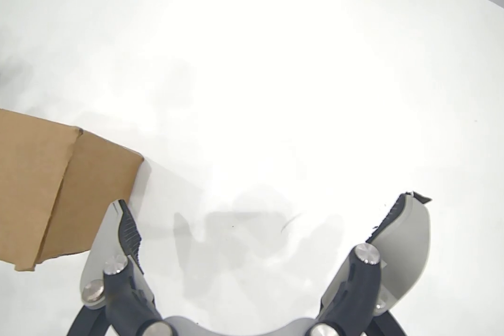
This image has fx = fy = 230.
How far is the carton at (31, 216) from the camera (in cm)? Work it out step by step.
Real size ≈ 8.3 cm
Opposite edges: (18, 271), (54, 122)
Size in pixels = sqrt((54 - 18)^2 + (271 - 122)^2) = 153 px
Distance from the camera = focal length * real size / size in pixels = 230 * 8.3 / 153 = 12.5 cm
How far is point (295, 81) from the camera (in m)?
0.203
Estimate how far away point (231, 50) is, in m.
0.207
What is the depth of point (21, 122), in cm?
12.0
